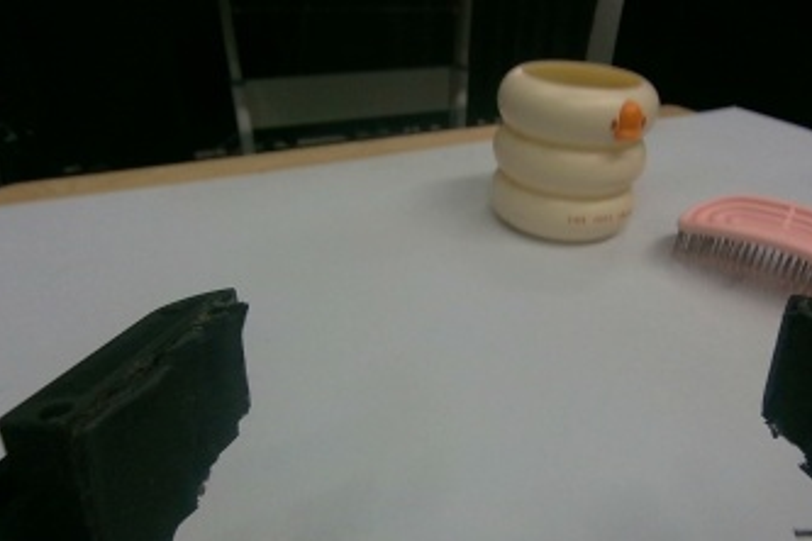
Q: Distance of the pale sheet @ (427, 330) from the lens?
A: ~275 millimetres
